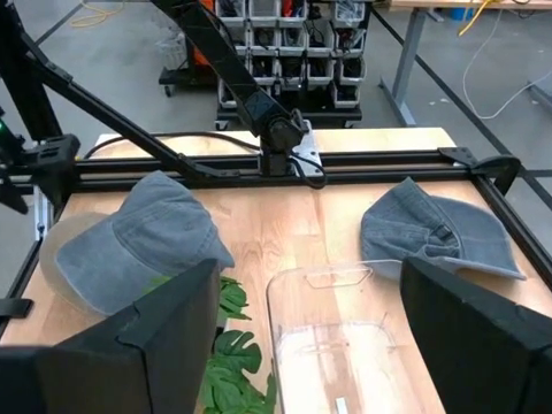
1. Guess how far the point at column 460, row 108 is from the lens. I need it in inches.
106.1 in.
2. From this vantage point, how far off is the point at column 320, row 168 (inches)?
26.3 in.
3. How much more depth does the point at column 528, row 101 have than the point at column 275, row 107 (inches)?
88.1 in.
4. I'm checking: the point at column 301, row 38 further than 39 in from the camera? Write 1 for yes and 0 for no.
1
